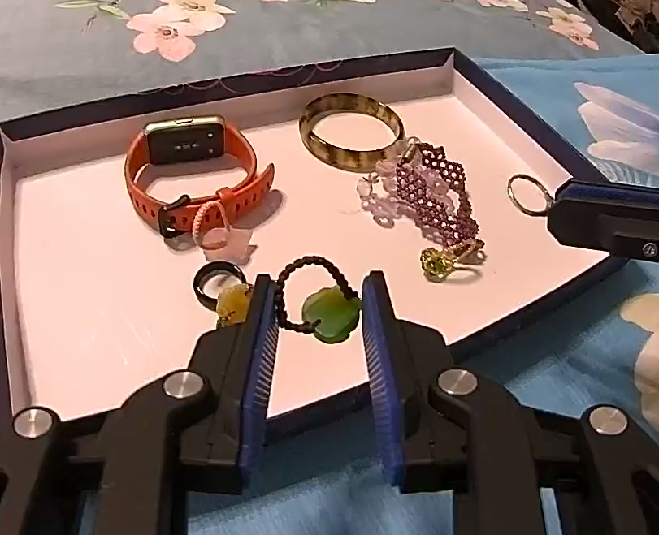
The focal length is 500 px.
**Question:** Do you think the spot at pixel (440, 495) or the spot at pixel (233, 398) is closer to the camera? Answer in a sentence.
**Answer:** The spot at pixel (233, 398) is closer.

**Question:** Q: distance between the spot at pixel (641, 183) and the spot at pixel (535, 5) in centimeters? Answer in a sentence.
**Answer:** My estimate is 60 centimetres.

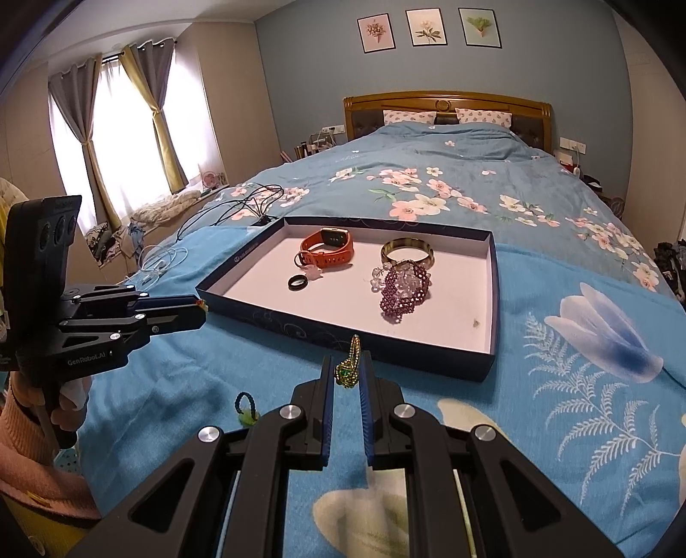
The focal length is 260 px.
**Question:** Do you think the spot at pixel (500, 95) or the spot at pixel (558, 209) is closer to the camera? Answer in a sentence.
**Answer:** The spot at pixel (558, 209) is closer.

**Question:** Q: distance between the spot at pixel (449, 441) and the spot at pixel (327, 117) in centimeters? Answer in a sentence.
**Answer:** My estimate is 280 centimetres.

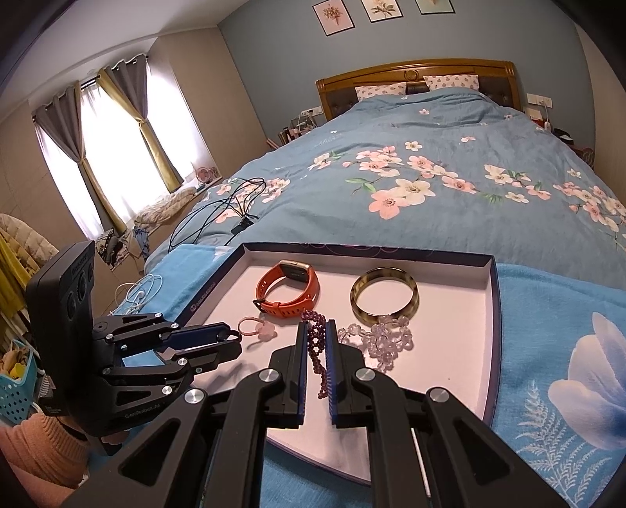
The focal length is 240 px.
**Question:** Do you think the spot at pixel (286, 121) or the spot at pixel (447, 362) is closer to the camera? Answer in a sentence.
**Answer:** The spot at pixel (447, 362) is closer.

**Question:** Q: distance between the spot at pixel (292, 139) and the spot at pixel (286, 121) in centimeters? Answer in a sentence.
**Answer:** My estimate is 40 centimetres.

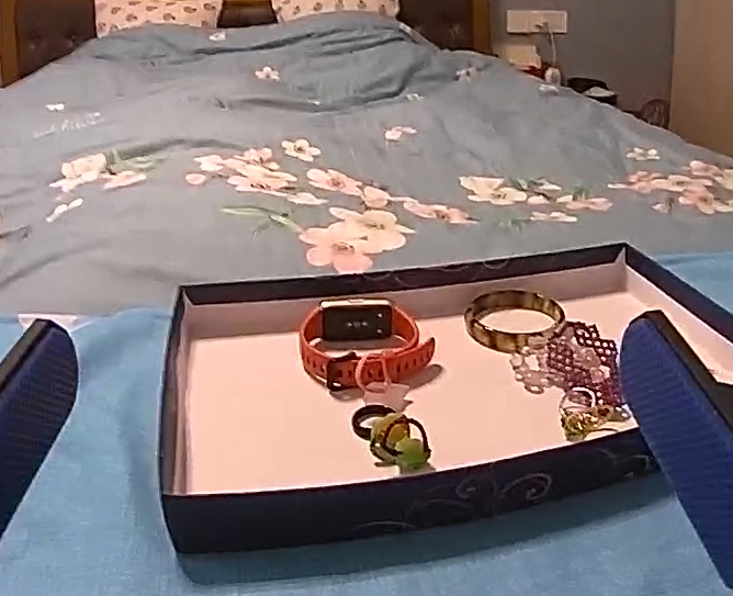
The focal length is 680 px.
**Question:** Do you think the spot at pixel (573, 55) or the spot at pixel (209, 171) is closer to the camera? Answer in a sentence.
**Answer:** The spot at pixel (209, 171) is closer.

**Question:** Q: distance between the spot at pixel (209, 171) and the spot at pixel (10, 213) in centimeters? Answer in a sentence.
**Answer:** My estimate is 31 centimetres.

